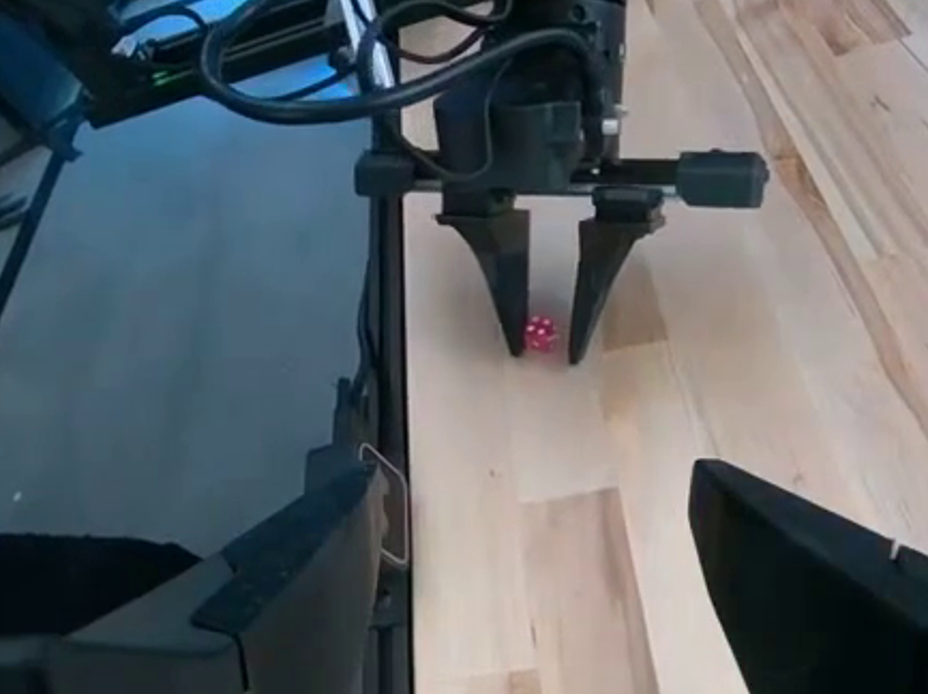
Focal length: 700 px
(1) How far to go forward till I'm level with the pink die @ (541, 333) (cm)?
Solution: 23.4
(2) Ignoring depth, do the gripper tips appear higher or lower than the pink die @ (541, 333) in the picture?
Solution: lower
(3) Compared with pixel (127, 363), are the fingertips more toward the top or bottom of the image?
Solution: bottom
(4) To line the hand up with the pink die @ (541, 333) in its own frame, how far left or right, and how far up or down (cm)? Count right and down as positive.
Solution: 1.8, 5.1
